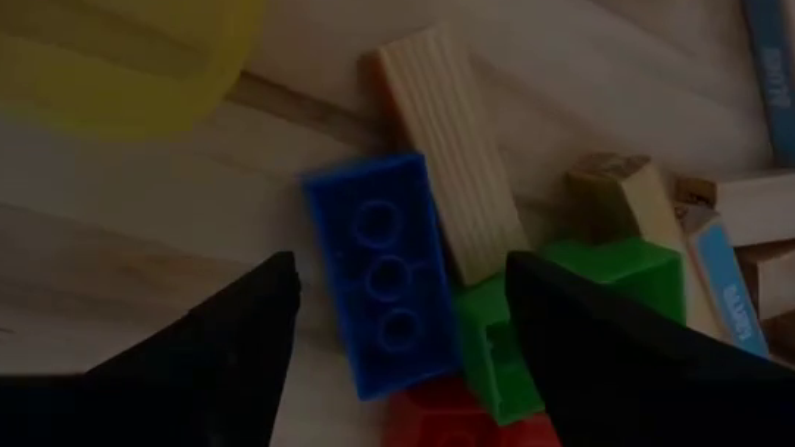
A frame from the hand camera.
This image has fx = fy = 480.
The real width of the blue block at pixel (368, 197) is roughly 33 mm.
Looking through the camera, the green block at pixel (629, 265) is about 137 mm away.
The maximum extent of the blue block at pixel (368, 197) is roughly 66 mm.
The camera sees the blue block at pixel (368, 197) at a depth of 131 mm.
